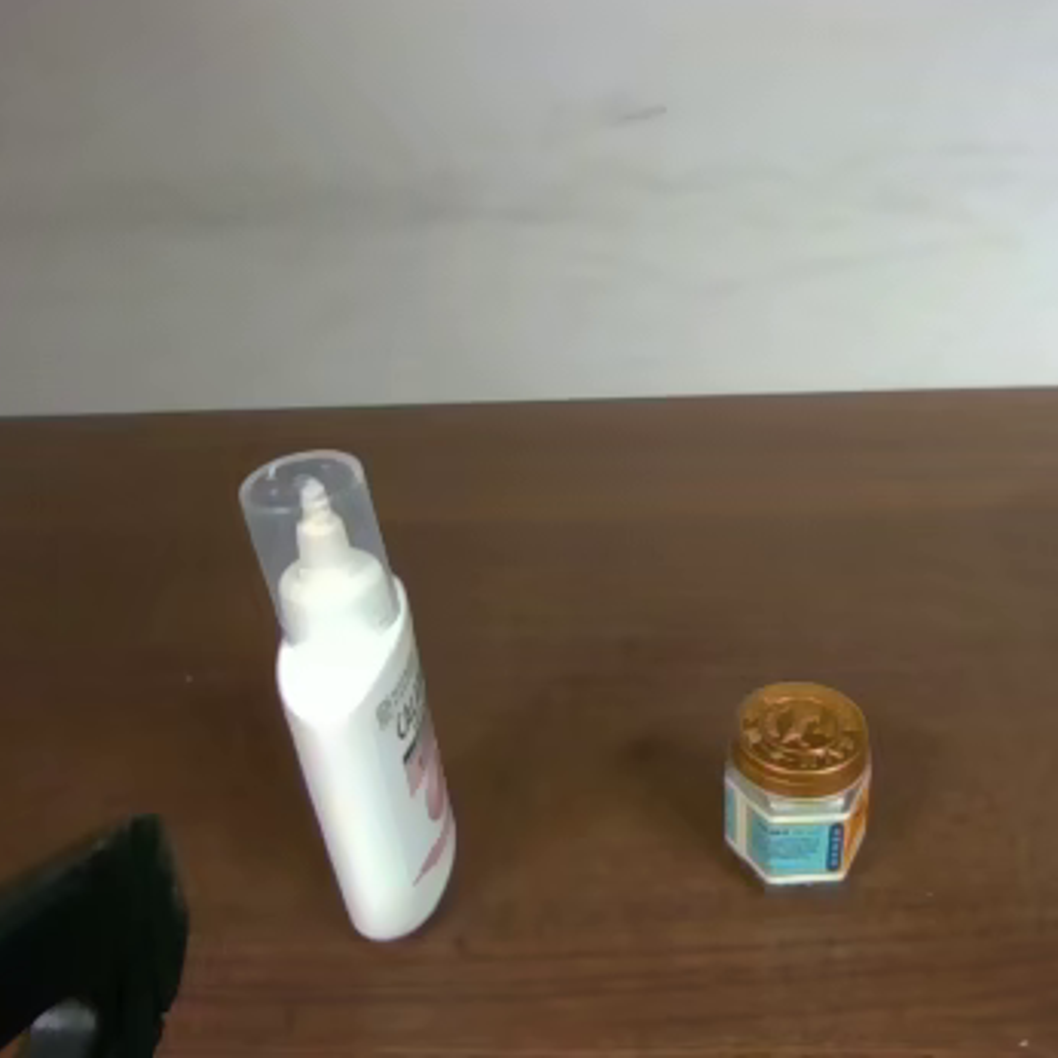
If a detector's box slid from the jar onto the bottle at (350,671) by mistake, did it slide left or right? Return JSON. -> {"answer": "left"}
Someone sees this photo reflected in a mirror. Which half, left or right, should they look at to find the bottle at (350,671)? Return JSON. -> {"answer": "right"}
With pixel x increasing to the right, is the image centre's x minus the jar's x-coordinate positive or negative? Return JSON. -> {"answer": "negative"}
